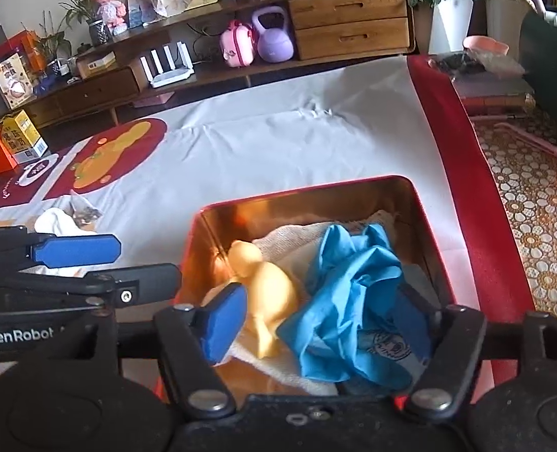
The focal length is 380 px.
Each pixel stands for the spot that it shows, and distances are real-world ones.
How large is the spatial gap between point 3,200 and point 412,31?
5.022ft

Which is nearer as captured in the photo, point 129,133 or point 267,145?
point 267,145

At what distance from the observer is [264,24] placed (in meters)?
1.487

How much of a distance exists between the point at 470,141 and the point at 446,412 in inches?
13.10

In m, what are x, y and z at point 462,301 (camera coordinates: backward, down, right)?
(-0.249, 0.057, 0.132)

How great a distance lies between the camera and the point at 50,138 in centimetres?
200.1

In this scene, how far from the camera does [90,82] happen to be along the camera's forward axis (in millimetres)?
1678

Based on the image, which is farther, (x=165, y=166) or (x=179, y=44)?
(x=179, y=44)

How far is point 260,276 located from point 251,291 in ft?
0.040

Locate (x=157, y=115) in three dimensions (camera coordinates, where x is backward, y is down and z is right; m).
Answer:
(-0.639, -0.194, -0.223)

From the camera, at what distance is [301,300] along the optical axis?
23.9cm

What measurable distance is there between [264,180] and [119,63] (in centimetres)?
168.7

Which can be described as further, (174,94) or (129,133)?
(174,94)

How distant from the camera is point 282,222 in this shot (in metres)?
0.314

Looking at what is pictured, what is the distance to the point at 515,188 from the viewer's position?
313 millimetres

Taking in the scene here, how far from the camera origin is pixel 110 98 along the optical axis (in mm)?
1742

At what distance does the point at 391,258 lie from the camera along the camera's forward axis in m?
0.227

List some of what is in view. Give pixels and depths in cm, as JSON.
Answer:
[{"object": "cream gauze cloth", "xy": [288, 235], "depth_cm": 31.0}, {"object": "yellow rubber glove", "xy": [268, 293], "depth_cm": 23.3}, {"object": "crumpled blue glove", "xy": [354, 293], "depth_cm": 21.8}, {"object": "wooden sideboard", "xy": [349, 14], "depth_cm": 133.7}, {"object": "red tin box", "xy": [436, 263], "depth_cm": 21.7}]
